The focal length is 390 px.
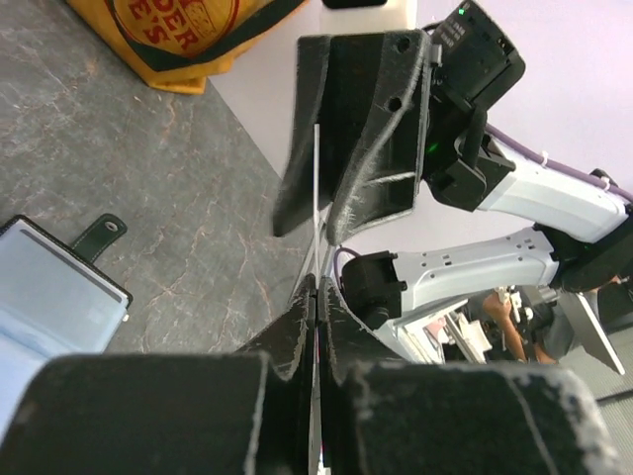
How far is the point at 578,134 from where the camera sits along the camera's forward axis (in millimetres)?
669

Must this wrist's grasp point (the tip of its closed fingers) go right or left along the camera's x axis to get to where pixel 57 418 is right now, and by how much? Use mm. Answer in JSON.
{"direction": "left", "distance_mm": 19}

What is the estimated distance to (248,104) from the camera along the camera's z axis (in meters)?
0.710

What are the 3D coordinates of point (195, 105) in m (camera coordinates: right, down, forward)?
(-0.194, -0.203, 0.589)

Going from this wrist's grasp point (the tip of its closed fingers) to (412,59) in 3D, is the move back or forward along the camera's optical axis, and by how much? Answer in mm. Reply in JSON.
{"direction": "forward", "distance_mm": 51}

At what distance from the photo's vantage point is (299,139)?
0.682 ft

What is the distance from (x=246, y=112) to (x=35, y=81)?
396 mm

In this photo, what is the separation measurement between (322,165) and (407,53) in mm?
74

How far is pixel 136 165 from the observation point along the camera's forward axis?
0.414 meters

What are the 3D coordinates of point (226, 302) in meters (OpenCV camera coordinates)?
(-0.107, 0.071, 0.434)

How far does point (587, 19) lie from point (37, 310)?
78.6 centimetres

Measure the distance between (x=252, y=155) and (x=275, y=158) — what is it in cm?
7.8

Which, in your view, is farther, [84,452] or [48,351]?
[48,351]

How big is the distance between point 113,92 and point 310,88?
329mm

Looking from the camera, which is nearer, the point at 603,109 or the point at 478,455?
the point at 478,455

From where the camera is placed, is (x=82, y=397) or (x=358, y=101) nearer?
(x=82, y=397)

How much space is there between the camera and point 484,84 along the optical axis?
10.95 inches

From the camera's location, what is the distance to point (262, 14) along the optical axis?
1.470ft

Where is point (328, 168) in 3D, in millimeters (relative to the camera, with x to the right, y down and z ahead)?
(4, -41, 226)

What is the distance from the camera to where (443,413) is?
3.1 centimetres

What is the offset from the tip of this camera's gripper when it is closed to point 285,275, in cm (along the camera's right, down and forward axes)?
(-5.3, 3.5, 42.9)

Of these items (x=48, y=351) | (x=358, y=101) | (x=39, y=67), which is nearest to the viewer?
(x=358, y=101)

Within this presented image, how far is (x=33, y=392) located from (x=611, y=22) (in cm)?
80.5

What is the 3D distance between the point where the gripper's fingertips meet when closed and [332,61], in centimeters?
13.8

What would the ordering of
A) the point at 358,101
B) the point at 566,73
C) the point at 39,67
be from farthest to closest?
1. the point at 566,73
2. the point at 39,67
3. the point at 358,101

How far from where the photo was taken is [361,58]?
0.699ft

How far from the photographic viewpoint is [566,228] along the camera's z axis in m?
0.419
